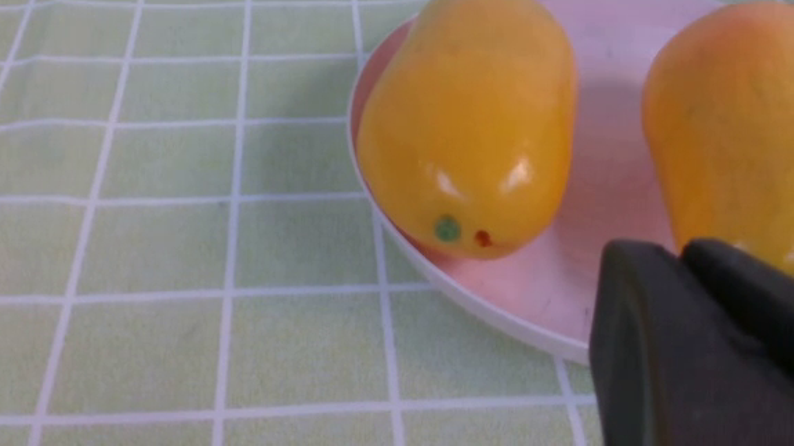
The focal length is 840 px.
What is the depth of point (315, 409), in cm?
22.9
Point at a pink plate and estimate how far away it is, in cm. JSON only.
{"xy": [535, 294], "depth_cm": 25.5}
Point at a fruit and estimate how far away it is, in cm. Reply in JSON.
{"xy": [464, 141], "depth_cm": 22.7}
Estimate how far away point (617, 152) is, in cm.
30.1
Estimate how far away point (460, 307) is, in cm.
25.4
